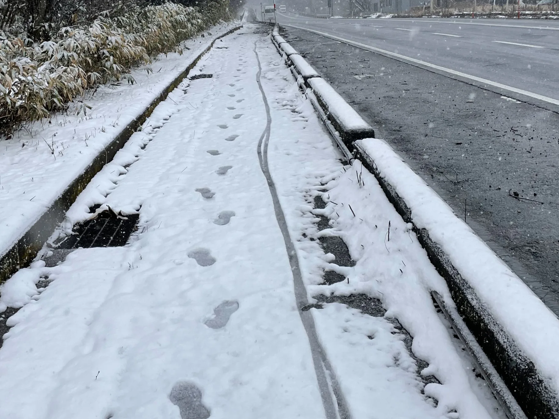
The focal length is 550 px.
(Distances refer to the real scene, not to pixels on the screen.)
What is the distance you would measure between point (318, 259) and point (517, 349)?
1.24 meters

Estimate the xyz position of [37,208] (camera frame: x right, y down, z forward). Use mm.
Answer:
(-1394, -5, 3132)

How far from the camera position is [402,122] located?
540 cm

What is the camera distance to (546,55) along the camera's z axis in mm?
9351

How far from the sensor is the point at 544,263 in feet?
8.42

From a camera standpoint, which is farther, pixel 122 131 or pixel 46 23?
pixel 46 23

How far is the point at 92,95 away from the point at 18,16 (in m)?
1.61

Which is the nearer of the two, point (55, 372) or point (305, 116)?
point (55, 372)

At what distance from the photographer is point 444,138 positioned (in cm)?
473

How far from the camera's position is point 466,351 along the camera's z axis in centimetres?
200

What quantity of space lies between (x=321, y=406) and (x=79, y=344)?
1.00 meters

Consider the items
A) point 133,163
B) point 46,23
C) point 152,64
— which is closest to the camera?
point 133,163

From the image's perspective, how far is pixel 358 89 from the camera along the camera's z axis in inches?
290

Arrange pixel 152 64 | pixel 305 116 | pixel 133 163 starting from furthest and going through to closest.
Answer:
pixel 152 64 > pixel 305 116 > pixel 133 163

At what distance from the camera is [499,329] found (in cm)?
181

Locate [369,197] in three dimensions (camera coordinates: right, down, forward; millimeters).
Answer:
(547, -77, 3385)

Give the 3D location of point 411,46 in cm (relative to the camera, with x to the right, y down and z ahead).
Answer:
(304, -376, 1266)

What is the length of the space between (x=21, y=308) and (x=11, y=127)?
308 centimetres

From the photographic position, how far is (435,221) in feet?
8.43

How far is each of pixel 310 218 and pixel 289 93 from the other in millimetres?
4228

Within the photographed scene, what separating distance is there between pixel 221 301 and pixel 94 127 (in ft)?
10.6

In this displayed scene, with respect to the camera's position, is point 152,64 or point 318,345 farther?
point 152,64

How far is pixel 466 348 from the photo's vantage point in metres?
2.00
